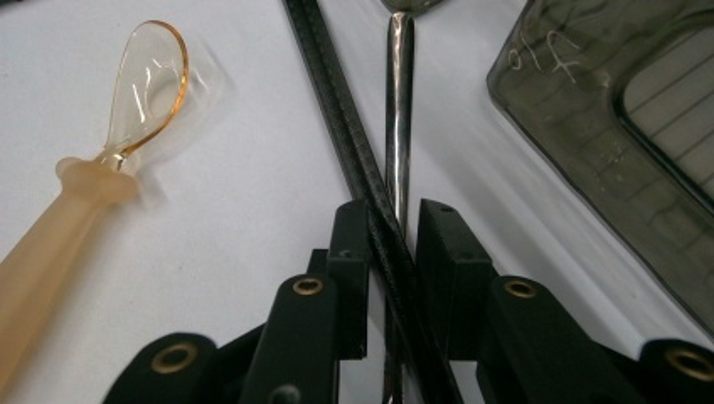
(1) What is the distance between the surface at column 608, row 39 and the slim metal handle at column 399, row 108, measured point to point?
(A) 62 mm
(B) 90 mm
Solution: (A)
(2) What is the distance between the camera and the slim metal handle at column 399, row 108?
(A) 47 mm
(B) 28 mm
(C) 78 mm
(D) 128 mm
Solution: (D)
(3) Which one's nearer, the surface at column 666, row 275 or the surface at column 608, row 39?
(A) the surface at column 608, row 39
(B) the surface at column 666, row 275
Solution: (A)
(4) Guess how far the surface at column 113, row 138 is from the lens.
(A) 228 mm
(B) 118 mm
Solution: (B)
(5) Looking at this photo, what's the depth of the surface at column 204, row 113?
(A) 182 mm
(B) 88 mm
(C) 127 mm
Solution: (C)
